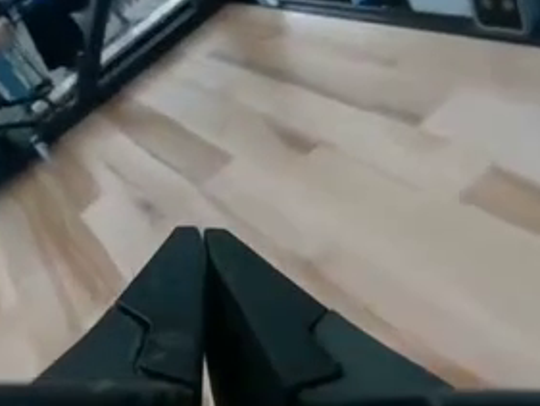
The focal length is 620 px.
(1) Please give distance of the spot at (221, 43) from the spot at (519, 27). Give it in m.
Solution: That's roughly 0.362 m.
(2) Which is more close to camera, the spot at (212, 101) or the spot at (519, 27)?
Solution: The spot at (519, 27) is in front.
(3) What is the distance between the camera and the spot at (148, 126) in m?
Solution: 0.657 m.
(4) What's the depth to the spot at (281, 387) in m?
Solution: The depth is 0.066 m.
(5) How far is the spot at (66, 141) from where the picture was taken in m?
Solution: 0.744 m.
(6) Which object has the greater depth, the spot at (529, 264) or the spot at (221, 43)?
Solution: My answer is the spot at (221, 43).
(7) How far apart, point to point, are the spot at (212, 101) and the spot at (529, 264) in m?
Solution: About 0.375 m apart.
